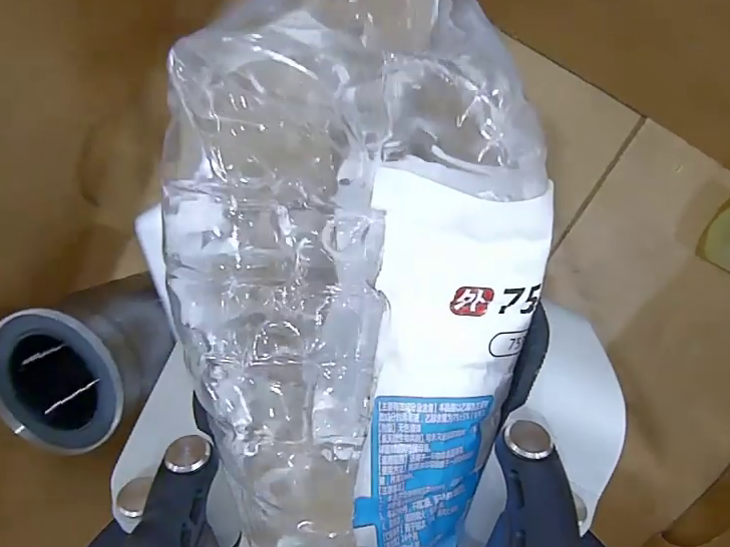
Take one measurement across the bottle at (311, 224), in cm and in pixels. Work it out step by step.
Actual span ~ 6.7 cm
Edges: (163, 224), (552, 224)
Span in pixels = 552 - 163 = 389 px
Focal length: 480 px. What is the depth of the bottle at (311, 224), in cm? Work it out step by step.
Depth = focal length * actual span / span in pixels = 480 * 6.7 / 389 = 8.3 cm
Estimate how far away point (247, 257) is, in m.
0.082
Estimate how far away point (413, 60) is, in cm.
7.3
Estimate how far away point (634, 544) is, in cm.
21.1
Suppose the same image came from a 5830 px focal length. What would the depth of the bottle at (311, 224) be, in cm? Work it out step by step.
Depth = focal length * actual span / span in pixels = 5830 * 6.7 / 389 = 100.4 cm
